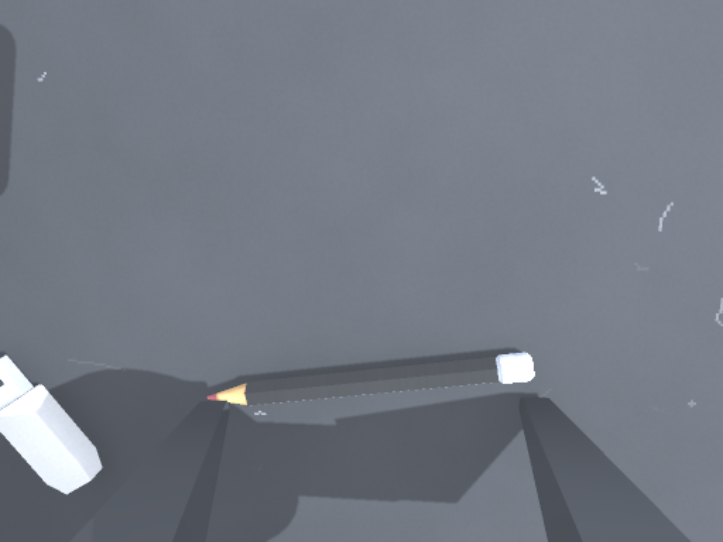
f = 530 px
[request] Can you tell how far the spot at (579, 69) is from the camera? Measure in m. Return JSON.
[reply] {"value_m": 0.113}
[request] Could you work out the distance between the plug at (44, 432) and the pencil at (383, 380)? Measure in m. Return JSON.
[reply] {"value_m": 0.097}
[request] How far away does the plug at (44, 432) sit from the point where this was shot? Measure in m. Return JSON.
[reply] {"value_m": 0.147}
